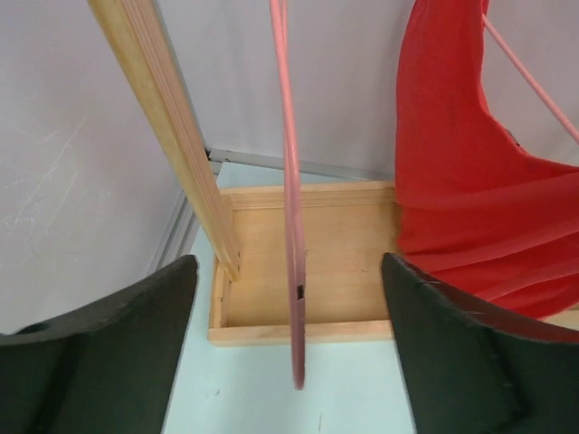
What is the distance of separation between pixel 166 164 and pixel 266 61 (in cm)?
24.7

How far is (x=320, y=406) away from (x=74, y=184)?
0.408m

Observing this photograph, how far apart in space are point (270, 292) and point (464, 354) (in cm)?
46.5

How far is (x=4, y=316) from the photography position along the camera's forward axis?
1.120 ft

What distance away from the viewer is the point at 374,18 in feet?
1.372

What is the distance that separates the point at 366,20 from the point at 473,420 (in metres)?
0.449

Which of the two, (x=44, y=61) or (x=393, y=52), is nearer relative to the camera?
(x=44, y=61)

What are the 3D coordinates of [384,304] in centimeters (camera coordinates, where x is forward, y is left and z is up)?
(51.7, -13.4, -12.4)

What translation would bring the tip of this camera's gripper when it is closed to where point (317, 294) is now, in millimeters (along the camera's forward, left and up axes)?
(378, -38, -93)

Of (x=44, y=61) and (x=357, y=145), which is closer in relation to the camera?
(x=44, y=61)

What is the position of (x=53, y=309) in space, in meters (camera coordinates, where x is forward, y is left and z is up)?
(0.404, 0.276, -0.104)

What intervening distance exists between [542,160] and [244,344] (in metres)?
0.399

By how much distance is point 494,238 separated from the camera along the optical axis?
30.4cm

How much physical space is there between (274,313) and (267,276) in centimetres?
5.9

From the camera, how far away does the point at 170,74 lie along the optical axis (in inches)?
9.58

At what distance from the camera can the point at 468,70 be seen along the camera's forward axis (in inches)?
11.47

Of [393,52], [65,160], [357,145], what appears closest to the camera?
[65,160]

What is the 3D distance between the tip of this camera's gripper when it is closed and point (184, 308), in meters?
0.045

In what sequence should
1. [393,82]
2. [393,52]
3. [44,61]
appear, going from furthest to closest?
[393,82]
[393,52]
[44,61]

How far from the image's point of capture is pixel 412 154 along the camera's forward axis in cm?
42.1

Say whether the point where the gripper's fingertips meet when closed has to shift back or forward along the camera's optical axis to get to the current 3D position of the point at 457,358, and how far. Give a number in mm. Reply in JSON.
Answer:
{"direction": "back", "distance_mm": 66}

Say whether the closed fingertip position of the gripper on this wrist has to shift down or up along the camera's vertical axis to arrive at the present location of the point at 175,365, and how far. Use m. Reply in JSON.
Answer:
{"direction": "down", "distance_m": 0.034}

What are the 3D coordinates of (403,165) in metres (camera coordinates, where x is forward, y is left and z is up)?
(0.451, -0.142, 0.069)

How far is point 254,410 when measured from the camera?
457mm

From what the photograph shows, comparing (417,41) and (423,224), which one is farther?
(423,224)

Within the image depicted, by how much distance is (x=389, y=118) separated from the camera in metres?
0.548

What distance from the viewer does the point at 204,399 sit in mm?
465
